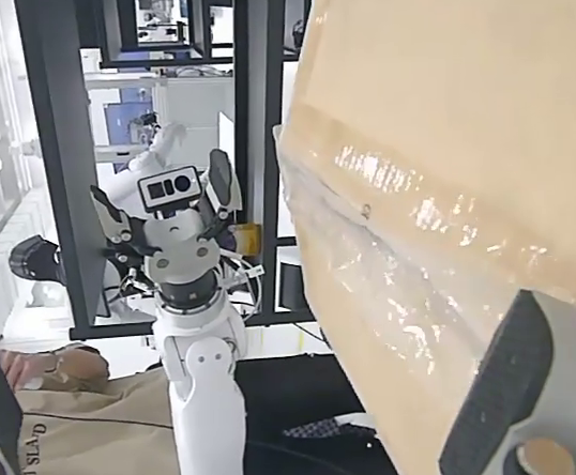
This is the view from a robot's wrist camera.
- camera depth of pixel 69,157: 79.7 cm
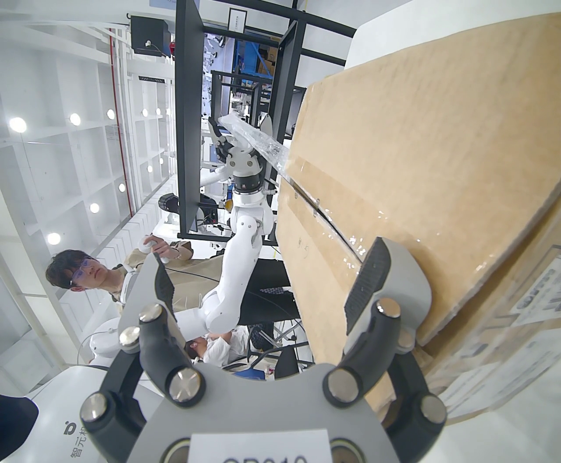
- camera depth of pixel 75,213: 386.1 cm
